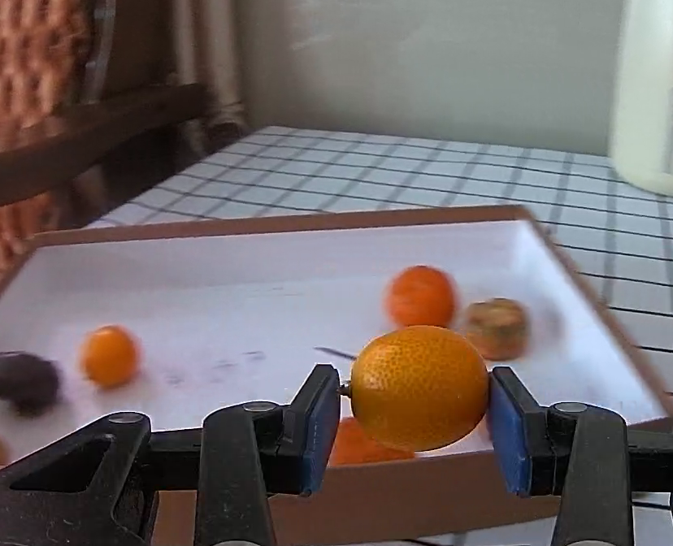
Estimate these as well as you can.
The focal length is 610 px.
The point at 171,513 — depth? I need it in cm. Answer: 21.3
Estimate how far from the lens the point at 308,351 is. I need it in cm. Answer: 32.9
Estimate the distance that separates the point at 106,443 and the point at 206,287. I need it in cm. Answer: 30.6
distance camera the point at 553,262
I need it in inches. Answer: 12.9
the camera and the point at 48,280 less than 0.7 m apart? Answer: yes
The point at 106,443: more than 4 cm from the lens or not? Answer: yes
